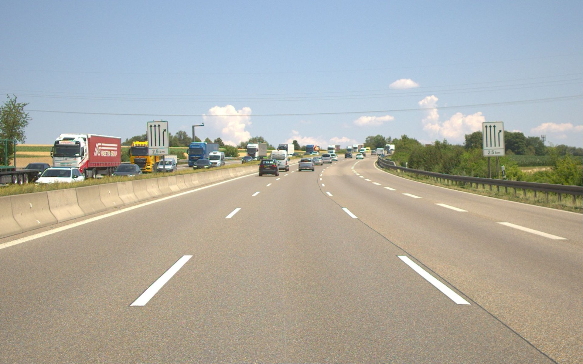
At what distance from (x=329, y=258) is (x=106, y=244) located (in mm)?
4697

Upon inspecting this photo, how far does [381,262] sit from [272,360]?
27.6 feet

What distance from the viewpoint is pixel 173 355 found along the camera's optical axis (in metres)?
8.39

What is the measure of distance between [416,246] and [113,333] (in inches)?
422

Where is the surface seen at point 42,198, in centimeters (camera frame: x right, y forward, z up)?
(-585, 2467, -49)

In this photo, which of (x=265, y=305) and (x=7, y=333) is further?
(x=265, y=305)

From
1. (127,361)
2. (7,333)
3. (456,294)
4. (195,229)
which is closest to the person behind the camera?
(127,361)

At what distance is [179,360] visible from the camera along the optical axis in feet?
26.7

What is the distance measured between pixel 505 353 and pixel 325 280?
5449 mm

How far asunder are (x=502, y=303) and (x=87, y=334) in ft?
15.8

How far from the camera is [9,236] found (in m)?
20.9

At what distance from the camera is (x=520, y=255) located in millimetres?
17821

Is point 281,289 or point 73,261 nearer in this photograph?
point 281,289

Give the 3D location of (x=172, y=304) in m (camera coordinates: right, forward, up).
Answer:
(-1.28, 11.39, -1.38)

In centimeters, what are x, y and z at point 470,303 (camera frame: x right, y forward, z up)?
(202, 1161, -139)

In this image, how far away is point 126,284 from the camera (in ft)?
43.4

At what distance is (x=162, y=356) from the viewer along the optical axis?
8.32 metres

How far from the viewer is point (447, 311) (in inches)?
433

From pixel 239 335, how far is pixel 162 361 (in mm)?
1445

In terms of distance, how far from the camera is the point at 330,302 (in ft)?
38.0

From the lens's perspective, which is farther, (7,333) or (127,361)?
(7,333)

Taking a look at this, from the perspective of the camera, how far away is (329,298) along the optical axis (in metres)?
11.9

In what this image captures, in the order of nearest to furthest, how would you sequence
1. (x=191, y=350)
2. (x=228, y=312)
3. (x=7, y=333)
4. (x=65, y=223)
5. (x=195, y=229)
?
(x=191, y=350) → (x=7, y=333) → (x=228, y=312) → (x=195, y=229) → (x=65, y=223)
